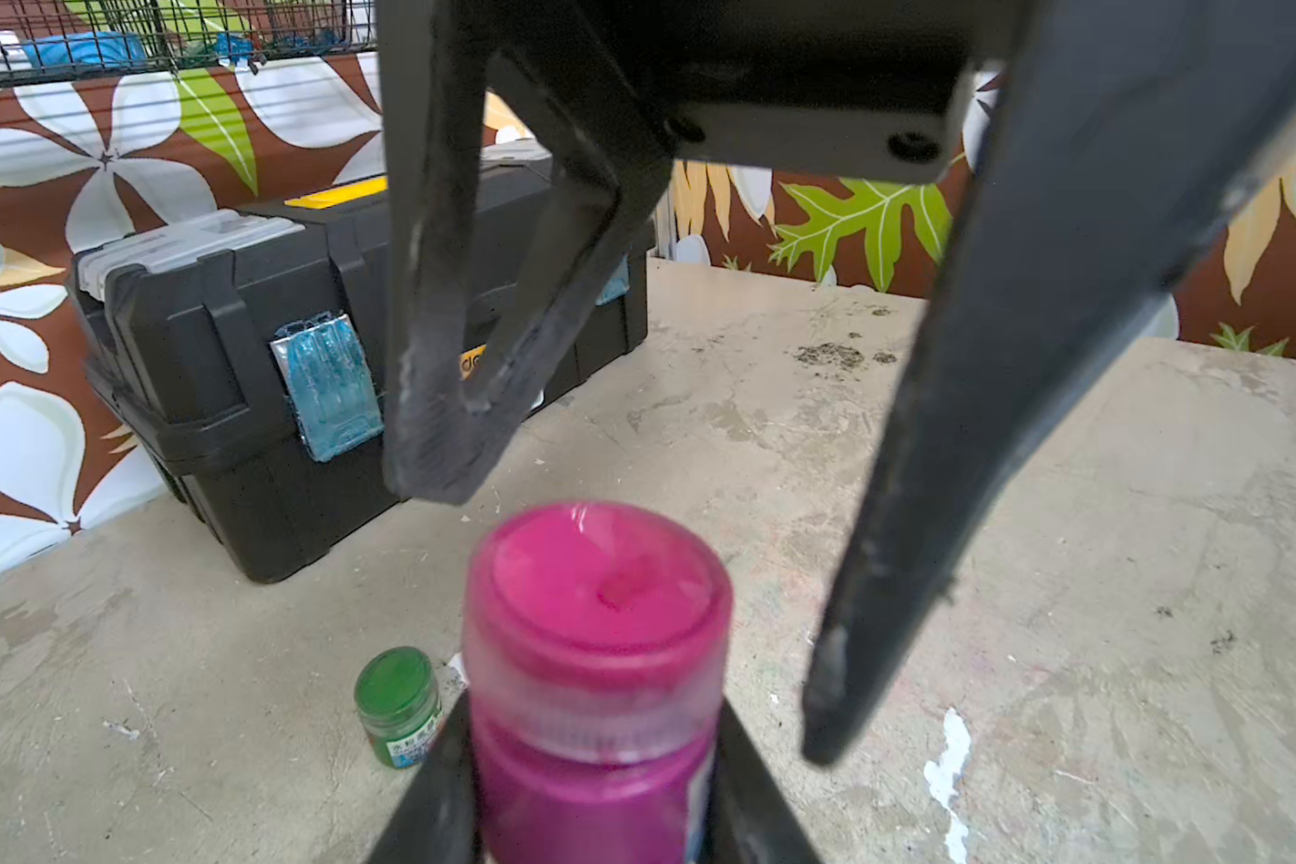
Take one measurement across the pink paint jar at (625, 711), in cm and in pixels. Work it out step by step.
Physical span ≈ 2.8 cm
Endpoints: (470, 696), (716, 720)
Span in pixels = √((716 − 470)² + (720 − 696)²) = 247 px
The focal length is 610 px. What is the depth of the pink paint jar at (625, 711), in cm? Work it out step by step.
Depth = focal length × physical span ÷ span in pixels = 610 × 2.8 ÷ 247 = 6.9 cm
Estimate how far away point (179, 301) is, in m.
0.309
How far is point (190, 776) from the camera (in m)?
0.279
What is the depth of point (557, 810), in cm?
6.7
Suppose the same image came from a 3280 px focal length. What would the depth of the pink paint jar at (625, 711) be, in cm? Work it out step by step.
Depth = focal length × physical span ÷ span in pixels = 3280 × 2.8 ÷ 247 = 37.2 cm
